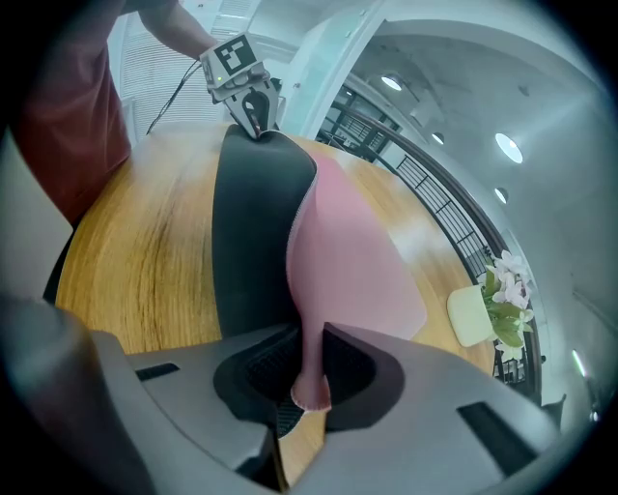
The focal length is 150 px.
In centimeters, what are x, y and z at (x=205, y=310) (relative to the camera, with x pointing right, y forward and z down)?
(-8.2, 9.1, 4.5)

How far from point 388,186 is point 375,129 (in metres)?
0.965

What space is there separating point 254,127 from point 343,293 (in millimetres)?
320

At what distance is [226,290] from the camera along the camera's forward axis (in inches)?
4.34

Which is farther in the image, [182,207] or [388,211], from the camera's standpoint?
[388,211]

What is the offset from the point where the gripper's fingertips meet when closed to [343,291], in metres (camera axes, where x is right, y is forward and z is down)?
(0.037, 0.039, -0.011)

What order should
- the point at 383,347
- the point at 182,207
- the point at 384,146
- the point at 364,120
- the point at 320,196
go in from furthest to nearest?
1. the point at 384,146
2. the point at 364,120
3. the point at 320,196
4. the point at 182,207
5. the point at 383,347

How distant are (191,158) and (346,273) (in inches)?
11.15

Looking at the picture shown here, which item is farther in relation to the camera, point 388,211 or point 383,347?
point 388,211

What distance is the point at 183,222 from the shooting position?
116 mm

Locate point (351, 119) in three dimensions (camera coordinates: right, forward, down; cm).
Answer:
(142.8, 441.1, -506.2)

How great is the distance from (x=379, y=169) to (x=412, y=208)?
24.3 centimetres

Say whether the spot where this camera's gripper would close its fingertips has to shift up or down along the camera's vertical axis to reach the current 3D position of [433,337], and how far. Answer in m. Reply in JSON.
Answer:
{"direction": "down", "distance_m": 0.085}

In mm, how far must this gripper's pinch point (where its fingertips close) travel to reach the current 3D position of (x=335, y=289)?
48

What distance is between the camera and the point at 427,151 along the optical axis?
400.6cm

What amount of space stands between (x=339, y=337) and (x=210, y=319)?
0.092m

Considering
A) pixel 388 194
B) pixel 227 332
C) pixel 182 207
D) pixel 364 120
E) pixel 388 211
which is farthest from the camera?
pixel 364 120

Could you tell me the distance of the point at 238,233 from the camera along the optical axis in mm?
131

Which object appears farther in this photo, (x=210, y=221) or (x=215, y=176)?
(x=215, y=176)

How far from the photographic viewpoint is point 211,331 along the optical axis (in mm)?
86

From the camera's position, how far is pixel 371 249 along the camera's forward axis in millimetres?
201

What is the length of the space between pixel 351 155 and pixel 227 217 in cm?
56.3

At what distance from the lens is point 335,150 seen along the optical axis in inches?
17.75

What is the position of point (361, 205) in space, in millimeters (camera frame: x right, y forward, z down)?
(95, 276, -91)

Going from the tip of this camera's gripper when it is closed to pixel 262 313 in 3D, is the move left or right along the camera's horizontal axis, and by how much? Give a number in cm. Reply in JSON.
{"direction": "left", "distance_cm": 3.5}

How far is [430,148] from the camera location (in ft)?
12.683

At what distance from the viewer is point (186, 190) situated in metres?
0.133
